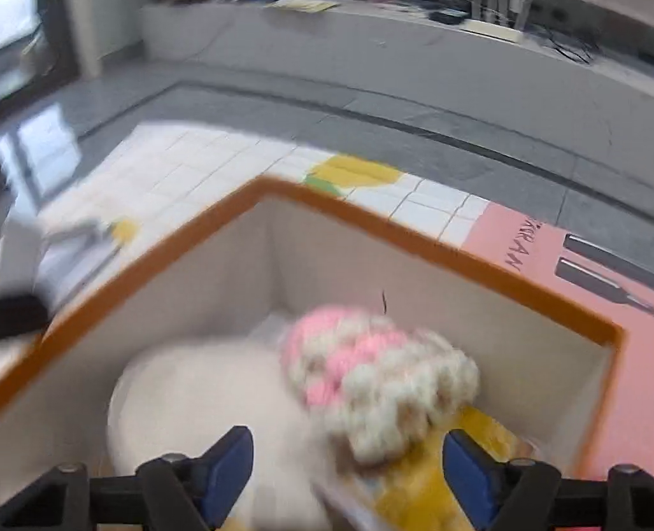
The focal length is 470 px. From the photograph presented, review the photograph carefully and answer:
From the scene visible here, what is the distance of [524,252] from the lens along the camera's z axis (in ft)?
1.248

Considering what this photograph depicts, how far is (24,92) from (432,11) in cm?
191.7

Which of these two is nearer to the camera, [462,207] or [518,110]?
[462,207]

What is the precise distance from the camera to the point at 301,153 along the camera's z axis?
50.6 centimetres

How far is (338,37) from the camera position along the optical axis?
1621 mm

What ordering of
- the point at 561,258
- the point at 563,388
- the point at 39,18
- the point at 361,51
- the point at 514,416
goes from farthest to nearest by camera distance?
the point at 39,18
the point at 361,51
the point at 561,258
the point at 514,416
the point at 563,388

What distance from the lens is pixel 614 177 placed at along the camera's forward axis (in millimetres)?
1307

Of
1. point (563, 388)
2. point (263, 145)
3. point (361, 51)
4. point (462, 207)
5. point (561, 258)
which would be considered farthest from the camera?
point (361, 51)

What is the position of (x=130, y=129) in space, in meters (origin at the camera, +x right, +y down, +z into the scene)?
(-0.699, -0.498, 1.559)

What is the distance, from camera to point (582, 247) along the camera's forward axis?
15.23 inches

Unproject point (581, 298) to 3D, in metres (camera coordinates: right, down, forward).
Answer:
(0.201, 0.022, 0.340)

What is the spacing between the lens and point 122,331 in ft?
0.710

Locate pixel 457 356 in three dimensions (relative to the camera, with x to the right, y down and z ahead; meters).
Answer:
(0.063, 0.043, 0.222)

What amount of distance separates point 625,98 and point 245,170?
128.4 cm

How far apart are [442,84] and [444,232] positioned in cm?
130.3

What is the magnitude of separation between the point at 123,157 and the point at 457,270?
0.454 meters

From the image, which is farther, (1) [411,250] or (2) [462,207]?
(2) [462,207]

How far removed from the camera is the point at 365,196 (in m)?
0.442

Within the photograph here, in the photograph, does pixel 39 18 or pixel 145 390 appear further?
pixel 39 18

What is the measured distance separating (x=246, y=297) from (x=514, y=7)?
1585mm

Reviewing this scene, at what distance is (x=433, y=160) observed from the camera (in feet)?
4.330

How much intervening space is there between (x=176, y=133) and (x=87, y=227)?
0.220 meters

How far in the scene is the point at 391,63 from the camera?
5.181ft
